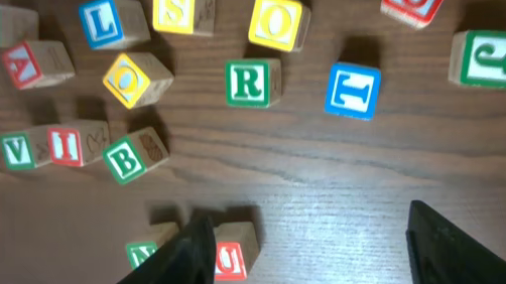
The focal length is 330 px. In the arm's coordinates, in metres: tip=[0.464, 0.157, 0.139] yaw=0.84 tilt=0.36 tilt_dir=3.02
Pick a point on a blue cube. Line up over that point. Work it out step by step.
Blue cube: pixel (355, 80)
Spot straight below the gripper: (344, 135)
Offset right in the image ≈ 0.008 m
Offset up in the image ≈ 0.041 m
Image right, in the arm's axes = (cos(yaw), sin(yaw)) = (cos(0.84), sin(0.84)) = (0.667, 0.745)
Image up, in the arm's axes = (-sin(yaw), cos(yaw)) = (-0.745, 0.667)
Move = offset right × image right + offset up × image up = 0.008 × (0.667, 0.745) + 0.041 × (-0.745, 0.667) = (-0.025, 0.033) m
New position = tip + move = (0.464, 0.157) + (-0.025, 0.033) = (0.439, 0.190) m
Distance to move = √((-0.025)² + 0.033²) = 0.041 m
Lined up to begin with (within 0.02 m)? 0.041 ≥ 0.02, so no
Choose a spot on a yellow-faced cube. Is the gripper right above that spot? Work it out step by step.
Yellow-faced cube: pixel (280, 14)
Spot straight below the gripper: (344, 135)
Offset right in the image ≈ -0.037 m
Offset up in the image ≈ 0.081 m
Image right, in the arm's axes = (cos(yaw), sin(yaw)) = (cos(0.84), sin(0.84)) = (0.667, 0.745)
Image up, in the arm's axes = (-sin(yaw), cos(yaw)) = (-0.745, 0.667)
Move = offset right × image right + offset up × image up = -0.037 × (0.667, 0.745) + 0.081 × (-0.745, 0.667) = (-0.085, 0.026) m
New position = tip + move = (0.464, 0.157) + (-0.085, 0.026) = (0.379, 0.183) m
Distance to move = √((-0.085)² + 0.026²) = 0.089 m
Lined up (within 0.02 m)? 0.089 ≥ 0.02, so no
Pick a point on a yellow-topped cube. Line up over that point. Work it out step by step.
Yellow-topped cube: pixel (184, 3)
Spot straight below the gripper: (344, 135)
Offset right in the image ≈ -0.102 m
Offset up in the image ≈ 0.090 m
Image right, in the arm's axes = (cos(yaw), sin(yaw)) = (cos(0.84), sin(0.84)) = (0.667, 0.745)
Image up, in the arm's axes = (-sin(yaw), cos(yaw)) = (-0.745, 0.667)
Move = offset right × image right + offset up × image up = -0.102 × (0.667, 0.745) + 0.090 × (-0.745, 0.667) = (-0.135, -0.016) m
New position = tip + move = (0.464, 0.157) + (-0.135, -0.016) = (0.329, 0.141) m
Distance to move = √((-0.135)² + (-0.016)²) = 0.136 m
Lined up to begin with (within 0.02 m)? 0.136 ≥ 0.02, so no
